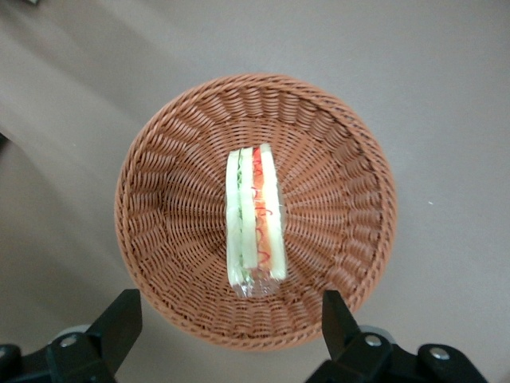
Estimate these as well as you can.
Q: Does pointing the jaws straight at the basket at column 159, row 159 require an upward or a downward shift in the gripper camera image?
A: Up
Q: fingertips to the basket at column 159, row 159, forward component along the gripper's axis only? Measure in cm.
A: 18.7 centimeters
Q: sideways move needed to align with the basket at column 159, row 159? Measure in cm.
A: 9.3 centimeters left
